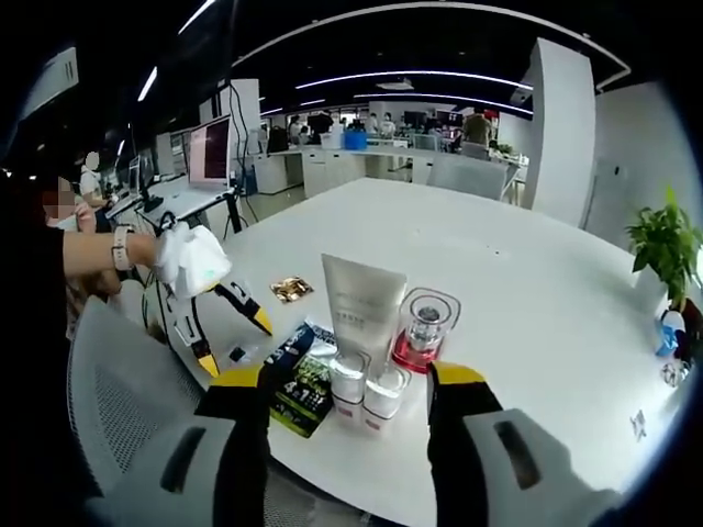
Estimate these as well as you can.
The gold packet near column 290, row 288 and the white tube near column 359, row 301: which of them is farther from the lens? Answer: The gold packet.
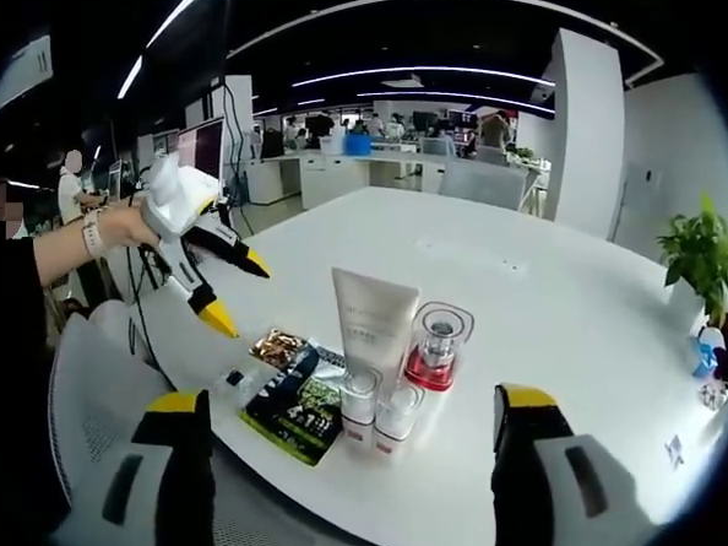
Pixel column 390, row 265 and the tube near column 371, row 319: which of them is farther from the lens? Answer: Pixel column 390, row 265.
